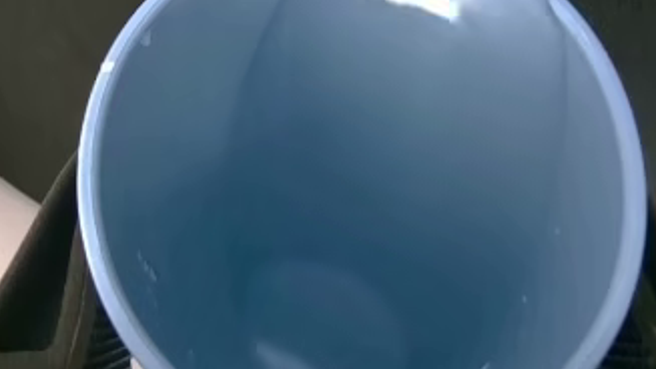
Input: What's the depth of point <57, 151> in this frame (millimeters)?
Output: 463 mm
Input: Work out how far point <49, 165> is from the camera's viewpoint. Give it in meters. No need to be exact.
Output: 0.48 m
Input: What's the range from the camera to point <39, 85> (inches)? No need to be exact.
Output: 17 in
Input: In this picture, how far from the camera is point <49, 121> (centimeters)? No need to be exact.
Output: 45 cm
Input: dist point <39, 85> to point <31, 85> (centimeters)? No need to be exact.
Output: 1 cm
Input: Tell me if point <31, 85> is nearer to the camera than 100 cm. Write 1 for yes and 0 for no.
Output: 1
